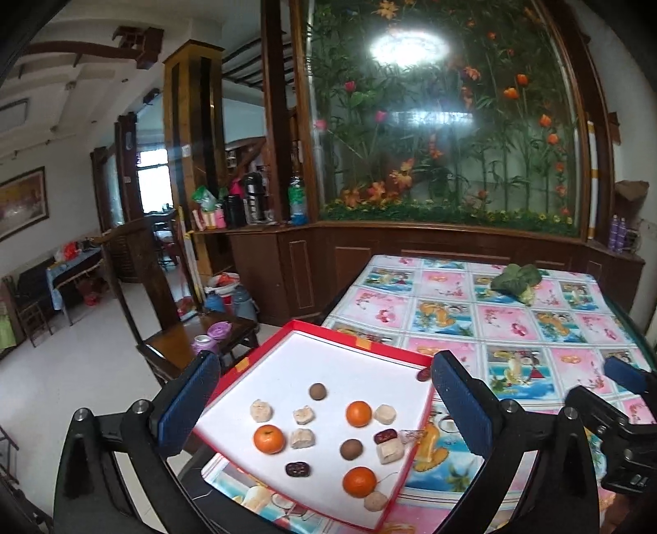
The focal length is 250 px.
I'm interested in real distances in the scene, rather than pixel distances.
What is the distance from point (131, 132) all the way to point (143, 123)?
35.38 inches

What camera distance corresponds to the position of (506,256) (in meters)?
1.187

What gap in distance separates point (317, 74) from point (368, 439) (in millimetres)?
1823

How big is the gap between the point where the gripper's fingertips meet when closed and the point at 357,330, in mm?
350

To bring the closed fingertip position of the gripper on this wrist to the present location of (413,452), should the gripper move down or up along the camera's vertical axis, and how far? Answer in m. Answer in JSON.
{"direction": "down", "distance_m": 0.153}

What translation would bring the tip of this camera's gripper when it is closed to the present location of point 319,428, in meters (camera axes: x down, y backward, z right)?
(0.149, -0.140, -0.008)

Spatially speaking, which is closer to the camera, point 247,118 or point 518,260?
point 518,260

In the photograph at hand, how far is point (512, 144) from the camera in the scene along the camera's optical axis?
1.011 metres

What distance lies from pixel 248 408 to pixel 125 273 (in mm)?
3969

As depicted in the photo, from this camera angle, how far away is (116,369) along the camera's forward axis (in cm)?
136.4

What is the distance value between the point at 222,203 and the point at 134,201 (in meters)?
2.263

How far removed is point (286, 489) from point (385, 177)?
1.494 meters

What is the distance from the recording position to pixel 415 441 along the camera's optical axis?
0.231 metres

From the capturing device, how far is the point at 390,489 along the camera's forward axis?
0.190m

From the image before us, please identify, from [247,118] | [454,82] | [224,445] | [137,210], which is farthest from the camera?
[247,118]

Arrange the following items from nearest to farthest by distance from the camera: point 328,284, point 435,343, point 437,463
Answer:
point 437,463 < point 435,343 < point 328,284

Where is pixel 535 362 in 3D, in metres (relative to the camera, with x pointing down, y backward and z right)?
(0.146, -0.307, 0.361)

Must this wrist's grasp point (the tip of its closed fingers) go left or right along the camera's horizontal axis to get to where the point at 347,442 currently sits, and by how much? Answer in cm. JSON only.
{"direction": "right", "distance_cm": 2.4}

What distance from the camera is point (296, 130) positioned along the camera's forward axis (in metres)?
1.613

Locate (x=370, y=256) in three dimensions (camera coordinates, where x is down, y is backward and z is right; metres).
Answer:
(-0.135, -1.541, 0.274)

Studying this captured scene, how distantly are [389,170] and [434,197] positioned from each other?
311 mm

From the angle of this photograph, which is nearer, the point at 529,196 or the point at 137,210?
the point at 529,196

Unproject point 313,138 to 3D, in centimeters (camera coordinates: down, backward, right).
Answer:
(-88.7, -143.5, -8.2)

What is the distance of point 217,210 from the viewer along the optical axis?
1739mm

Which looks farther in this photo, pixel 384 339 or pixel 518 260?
pixel 518 260

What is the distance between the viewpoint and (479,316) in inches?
18.45

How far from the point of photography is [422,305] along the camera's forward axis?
534mm
